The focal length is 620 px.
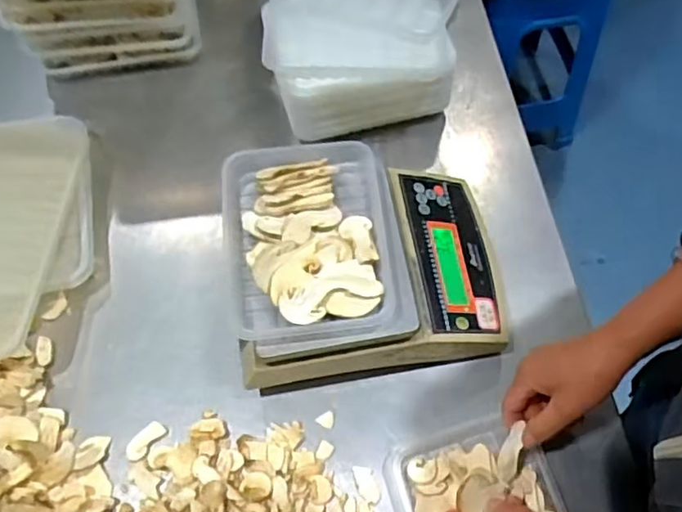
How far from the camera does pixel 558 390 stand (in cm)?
46.9

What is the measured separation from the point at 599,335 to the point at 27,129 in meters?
0.615

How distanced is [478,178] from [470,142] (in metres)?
0.050

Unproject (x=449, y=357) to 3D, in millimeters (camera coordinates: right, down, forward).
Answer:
(105, 98, 577)

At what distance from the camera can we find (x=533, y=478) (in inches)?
20.56

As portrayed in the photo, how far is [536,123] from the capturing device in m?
1.545

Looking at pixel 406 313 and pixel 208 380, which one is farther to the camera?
pixel 208 380

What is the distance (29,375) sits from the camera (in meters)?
0.603

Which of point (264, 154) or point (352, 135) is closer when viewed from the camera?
point (264, 154)

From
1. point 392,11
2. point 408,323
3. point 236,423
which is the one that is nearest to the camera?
point 408,323

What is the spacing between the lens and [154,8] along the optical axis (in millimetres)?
726

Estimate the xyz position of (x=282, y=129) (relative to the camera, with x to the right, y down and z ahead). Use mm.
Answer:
(-65, -149, 791)

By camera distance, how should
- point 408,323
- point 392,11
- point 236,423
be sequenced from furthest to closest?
point 392,11 → point 236,423 → point 408,323

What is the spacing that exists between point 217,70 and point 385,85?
0.793 feet

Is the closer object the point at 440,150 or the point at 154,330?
the point at 154,330

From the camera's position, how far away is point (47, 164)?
0.700 m

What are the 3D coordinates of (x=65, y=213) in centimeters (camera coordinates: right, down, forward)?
(-27.4, -3.9, 68.4)

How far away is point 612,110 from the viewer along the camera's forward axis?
1.651 m

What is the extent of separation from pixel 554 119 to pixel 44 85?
1188mm

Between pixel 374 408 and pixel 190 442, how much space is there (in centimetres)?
16.9

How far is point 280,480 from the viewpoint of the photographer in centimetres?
54.3

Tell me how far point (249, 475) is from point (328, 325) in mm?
163

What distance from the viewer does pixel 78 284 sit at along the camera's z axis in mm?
646
